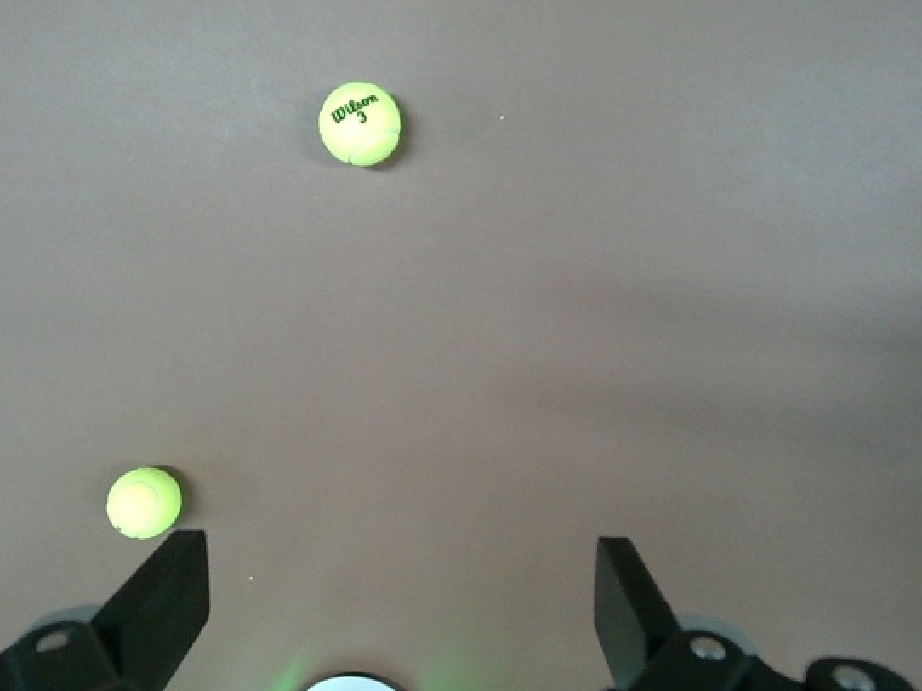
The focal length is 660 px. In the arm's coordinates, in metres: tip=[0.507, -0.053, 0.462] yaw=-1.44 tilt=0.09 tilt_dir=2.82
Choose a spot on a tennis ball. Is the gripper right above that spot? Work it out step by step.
Tennis ball: at (361, 116)
Where the gripper would land: (453, 304)
Offset right in the picture ≈ -0.071 m
Offset up in the picture ≈ 0.165 m
Picture right, in the arm's axes = (cos(yaw), sin(yaw)) = (cos(-1.44), sin(-1.44)) = (0.130, -0.991)
Picture up, in the arm's axes = (-sin(yaw), cos(yaw)) = (0.991, 0.130)
Move = offset right × picture right + offset up × picture up = -0.071 × (0.130, -0.991) + 0.165 × (0.991, 0.130) = (0.154, 0.092) m
Goal = tip + move = (0.507, -0.053) + (0.154, 0.092) = (0.661, 0.039) m
Length of the move = √(0.154² + 0.092²) = 0.179 m
Lined up (within 0.02 m)? 0.179 ≥ 0.02, so no
